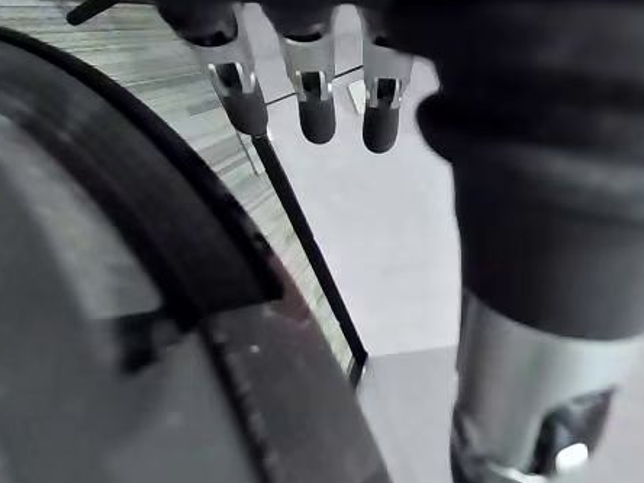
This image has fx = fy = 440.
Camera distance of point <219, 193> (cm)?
8.1 centimeters
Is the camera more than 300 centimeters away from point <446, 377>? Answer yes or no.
No
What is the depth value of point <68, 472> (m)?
0.071 meters
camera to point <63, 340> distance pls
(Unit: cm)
7.1 centimeters
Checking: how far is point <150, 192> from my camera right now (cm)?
7.6 centimeters
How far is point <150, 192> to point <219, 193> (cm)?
1.1 centimeters
